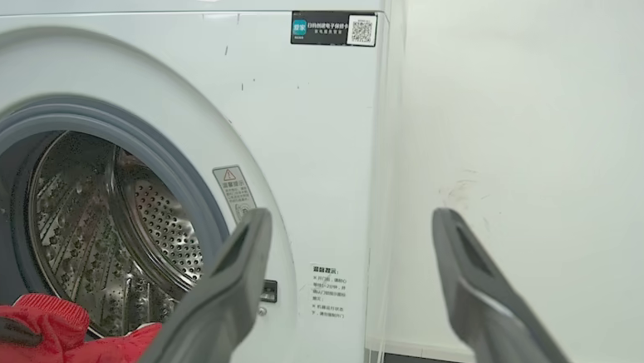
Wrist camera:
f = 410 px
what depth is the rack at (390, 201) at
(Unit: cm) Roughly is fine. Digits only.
not visible
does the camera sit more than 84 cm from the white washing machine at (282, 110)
no
